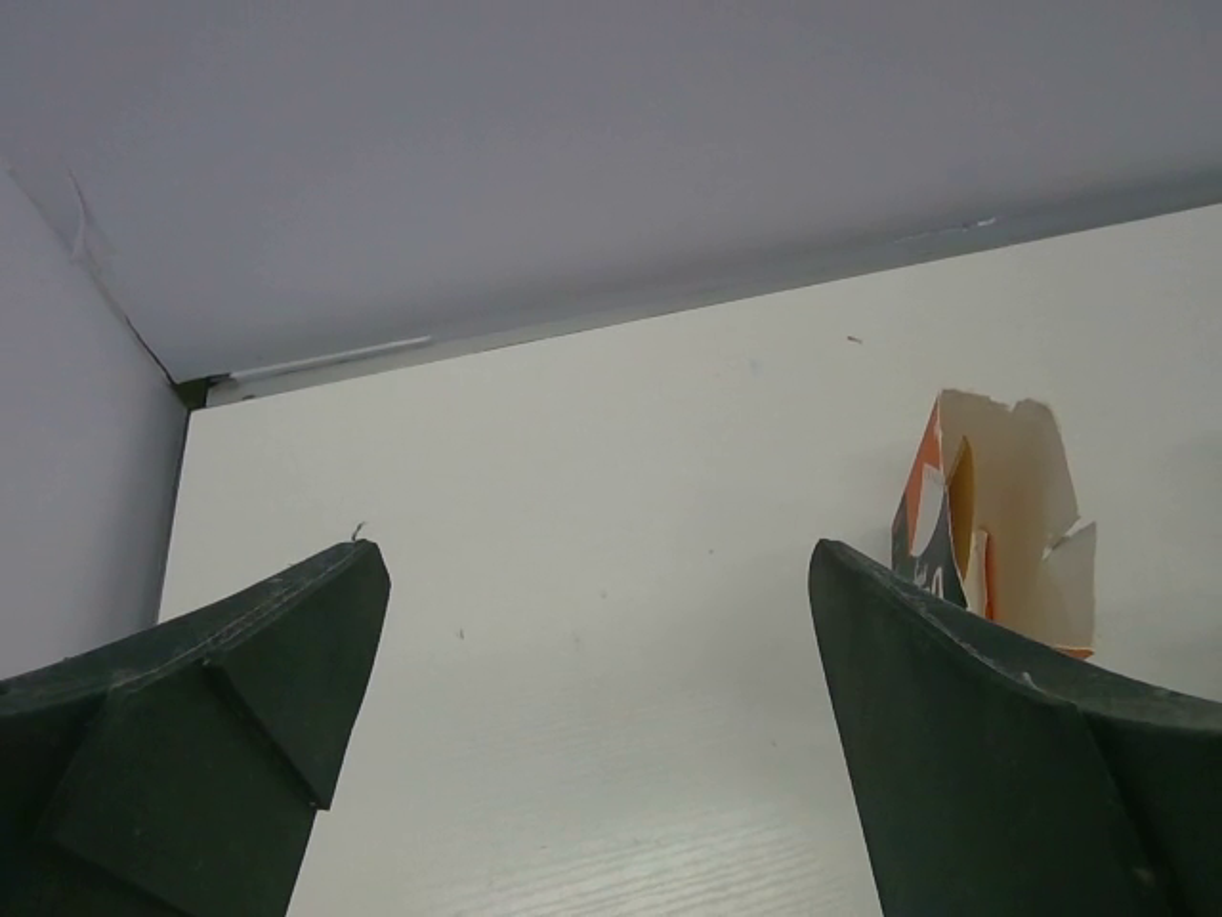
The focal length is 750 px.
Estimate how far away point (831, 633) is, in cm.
13.1
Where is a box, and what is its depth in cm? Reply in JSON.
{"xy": [990, 535], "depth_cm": 36.1}
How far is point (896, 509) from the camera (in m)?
0.497
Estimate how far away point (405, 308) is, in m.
0.612
